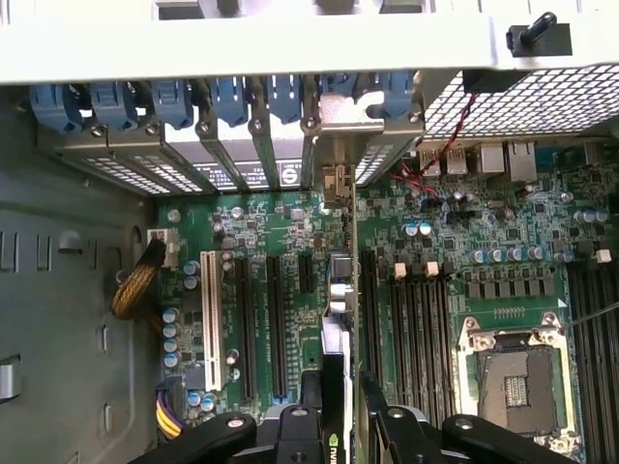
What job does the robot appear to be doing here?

Installing or removing a graphics card

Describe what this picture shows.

A black gripper holds a graphics card upright over a green motherboard inside an open metal computer case.

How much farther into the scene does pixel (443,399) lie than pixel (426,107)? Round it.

Pixel (443,399) is farther by 3 in.

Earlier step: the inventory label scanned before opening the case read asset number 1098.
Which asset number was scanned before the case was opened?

Asset number 1098

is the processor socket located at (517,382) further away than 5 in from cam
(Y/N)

Y.

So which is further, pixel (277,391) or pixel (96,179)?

Pixel (277,391) is further.

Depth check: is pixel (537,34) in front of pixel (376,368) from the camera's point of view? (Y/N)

Y.

